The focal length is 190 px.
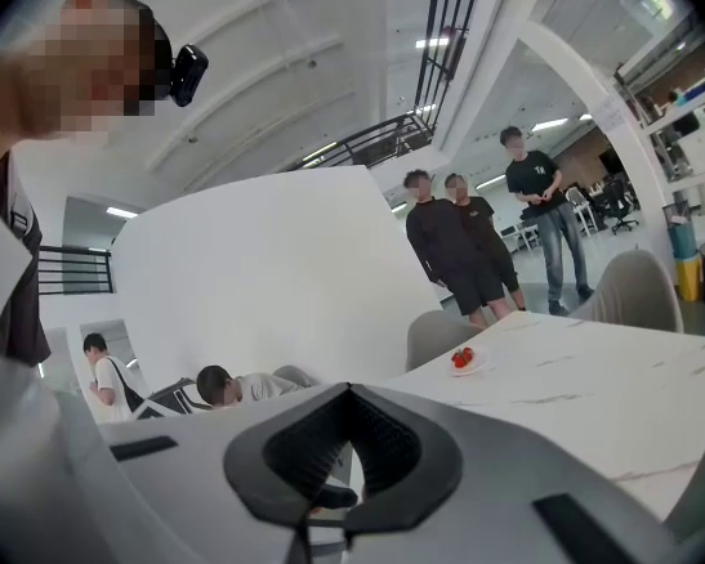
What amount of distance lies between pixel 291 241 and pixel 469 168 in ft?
15.33

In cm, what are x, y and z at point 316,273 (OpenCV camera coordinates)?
(-29.1, -6.9, 155.7)

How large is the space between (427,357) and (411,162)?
316.8 cm

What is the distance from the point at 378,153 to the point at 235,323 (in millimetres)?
3764

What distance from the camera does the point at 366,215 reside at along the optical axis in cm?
152.4

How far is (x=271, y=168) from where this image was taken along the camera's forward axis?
5.63m

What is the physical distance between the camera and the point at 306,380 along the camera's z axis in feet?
4.93

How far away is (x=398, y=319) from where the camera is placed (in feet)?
4.83

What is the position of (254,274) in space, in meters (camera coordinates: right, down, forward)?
(-0.868, -0.069, 1.626)

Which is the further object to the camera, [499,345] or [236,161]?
[236,161]

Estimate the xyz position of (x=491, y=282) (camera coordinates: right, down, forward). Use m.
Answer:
(1.179, -0.005, 1.446)

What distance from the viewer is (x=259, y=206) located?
1642 mm

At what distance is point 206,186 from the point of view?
15.790 feet

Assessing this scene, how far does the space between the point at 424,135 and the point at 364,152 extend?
118.1 cm

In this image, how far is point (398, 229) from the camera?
1.49 m

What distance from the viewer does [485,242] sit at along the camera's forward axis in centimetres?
152.9

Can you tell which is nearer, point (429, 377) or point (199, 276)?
point (429, 377)

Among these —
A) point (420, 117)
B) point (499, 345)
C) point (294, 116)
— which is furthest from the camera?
point (294, 116)

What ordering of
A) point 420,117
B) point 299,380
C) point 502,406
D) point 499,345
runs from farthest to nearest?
1. point 420,117
2. point 299,380
3. point 499,345
4. point 502,406

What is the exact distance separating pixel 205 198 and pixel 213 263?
0.75 m

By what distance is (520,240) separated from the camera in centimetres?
471.2

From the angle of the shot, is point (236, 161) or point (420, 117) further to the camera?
point (236, 161)

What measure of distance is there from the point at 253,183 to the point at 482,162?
4.88 metres
